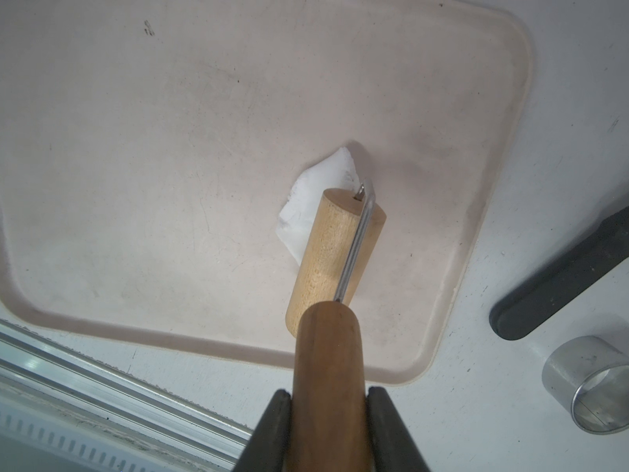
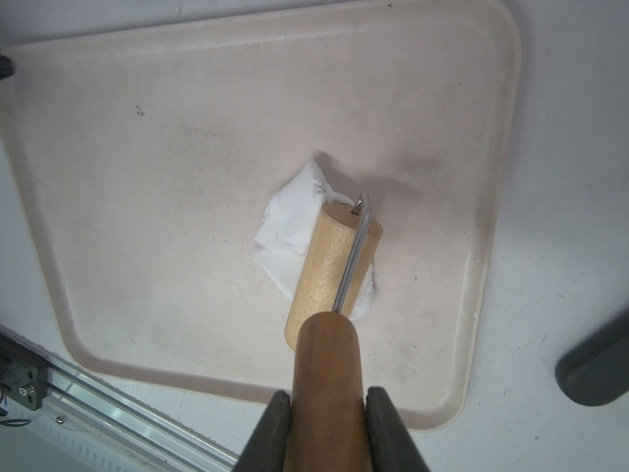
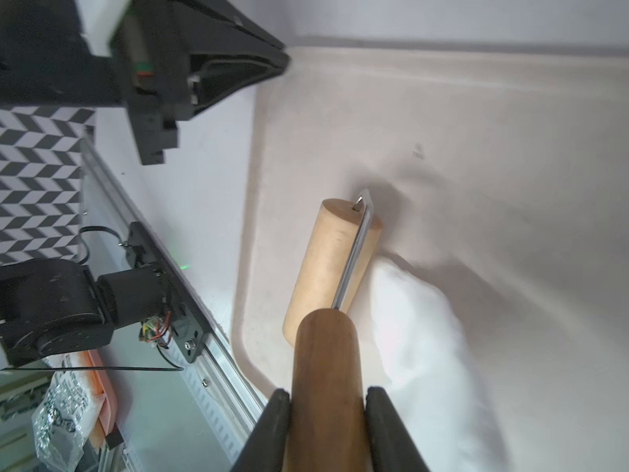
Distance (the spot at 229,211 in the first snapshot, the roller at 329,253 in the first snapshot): 4 inches
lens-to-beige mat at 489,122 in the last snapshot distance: 5 inches
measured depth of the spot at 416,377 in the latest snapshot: 7 inches
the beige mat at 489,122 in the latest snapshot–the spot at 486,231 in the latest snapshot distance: 2 inches
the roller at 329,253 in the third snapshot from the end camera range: 6 inches
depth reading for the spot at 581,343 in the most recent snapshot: 5 inches
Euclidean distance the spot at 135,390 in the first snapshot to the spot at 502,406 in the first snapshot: 15 inches
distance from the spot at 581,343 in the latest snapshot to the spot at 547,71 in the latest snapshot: 5 inches
